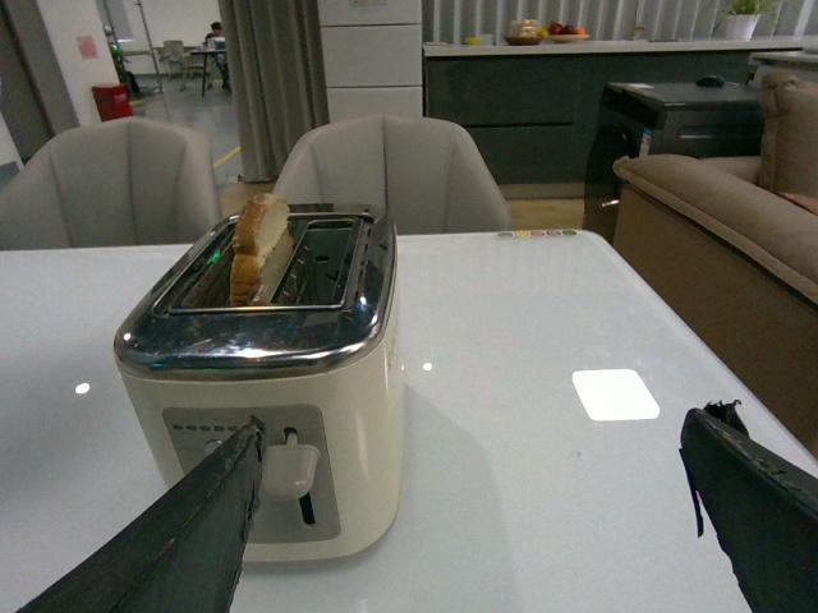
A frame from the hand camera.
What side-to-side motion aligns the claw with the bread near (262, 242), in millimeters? 105 mm to the left
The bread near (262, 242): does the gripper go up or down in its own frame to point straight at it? down
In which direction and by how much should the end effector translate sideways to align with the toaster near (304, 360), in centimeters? 6.1 cm to the left
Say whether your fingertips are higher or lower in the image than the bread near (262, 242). lower
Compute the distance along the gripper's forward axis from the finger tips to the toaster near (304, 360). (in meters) approx. 0.130 m
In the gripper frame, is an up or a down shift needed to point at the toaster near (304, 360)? down
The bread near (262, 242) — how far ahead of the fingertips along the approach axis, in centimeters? approx. 23.3 cm
